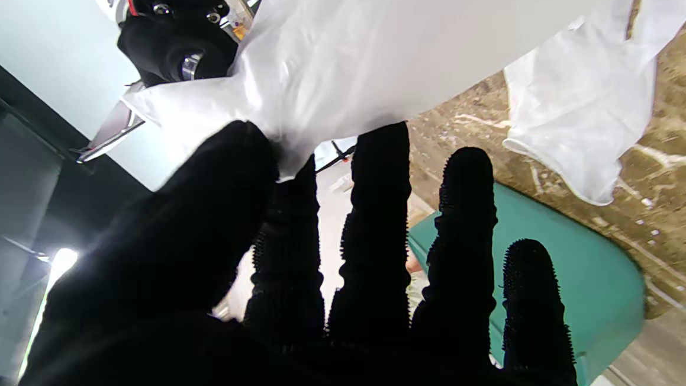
| distance camera to the spot at x=588, y=106 | 23.9 cm |
| the spot at x=543, y=113 distance to camera | 28.1 cm |
| camera depth of the spot at x=660, y=330 | 31.9 cm |
| est. distance the spot at x=583, y=227 to the spot at x=588, y=106 | 14.3 cm |
| the spot at x=343, y=92 camera range | 10.7 cm |
